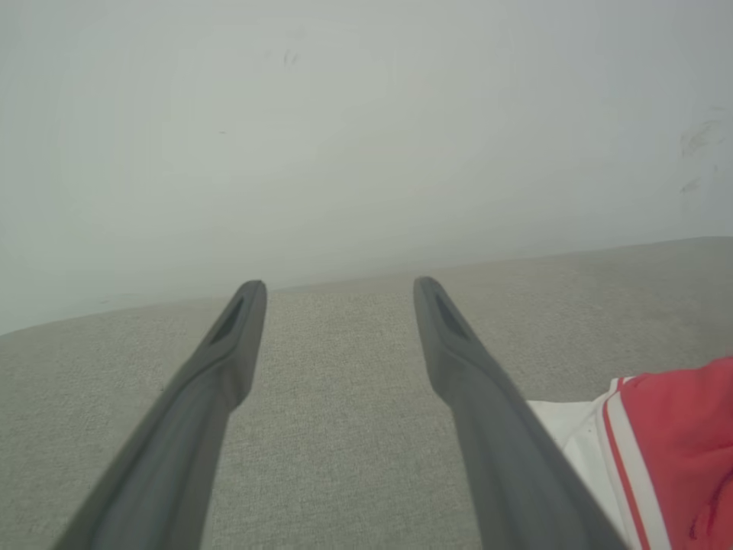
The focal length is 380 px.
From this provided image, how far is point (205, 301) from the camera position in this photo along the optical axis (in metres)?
0.438

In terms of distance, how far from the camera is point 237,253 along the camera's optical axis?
60.2cm

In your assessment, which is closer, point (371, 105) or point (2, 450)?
point (2, 450)

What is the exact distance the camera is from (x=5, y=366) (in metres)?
0.335

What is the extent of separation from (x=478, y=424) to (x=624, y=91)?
0.749 meters

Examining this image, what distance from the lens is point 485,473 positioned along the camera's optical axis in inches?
2.46

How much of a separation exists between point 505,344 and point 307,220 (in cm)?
37.8

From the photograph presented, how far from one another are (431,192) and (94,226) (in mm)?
525

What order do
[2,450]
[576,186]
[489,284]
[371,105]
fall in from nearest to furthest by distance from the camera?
[2,450], [489,284], [371,105], [576,186]

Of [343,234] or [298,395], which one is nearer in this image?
[298,395]

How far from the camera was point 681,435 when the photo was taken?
7.58 inches

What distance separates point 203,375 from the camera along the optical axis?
0.242ft

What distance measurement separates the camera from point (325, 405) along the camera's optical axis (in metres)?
0.274

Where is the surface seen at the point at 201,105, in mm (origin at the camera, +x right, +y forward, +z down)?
(-225, 495, -232)

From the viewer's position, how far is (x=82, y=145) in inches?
19.23

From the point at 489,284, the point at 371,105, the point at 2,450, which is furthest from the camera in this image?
the point at 371,105

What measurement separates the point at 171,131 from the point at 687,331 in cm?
63.8

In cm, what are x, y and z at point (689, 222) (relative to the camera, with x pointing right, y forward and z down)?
(66.7, 75.8, -10.8)

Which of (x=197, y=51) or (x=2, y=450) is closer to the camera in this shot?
(x=2, y=450)

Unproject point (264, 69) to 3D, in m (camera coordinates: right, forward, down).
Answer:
(-0.137, 0.490, -0.278)

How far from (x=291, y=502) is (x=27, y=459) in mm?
190

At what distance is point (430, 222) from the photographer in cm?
64.3

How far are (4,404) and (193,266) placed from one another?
1.098 ft
